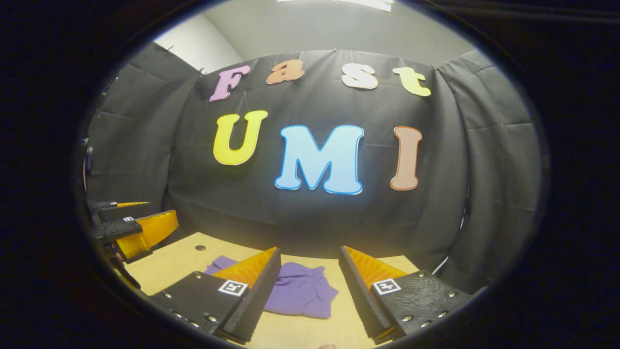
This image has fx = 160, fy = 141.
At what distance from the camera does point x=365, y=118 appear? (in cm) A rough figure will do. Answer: 60
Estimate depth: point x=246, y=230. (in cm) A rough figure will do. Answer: 64
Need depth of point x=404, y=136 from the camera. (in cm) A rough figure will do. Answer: 57
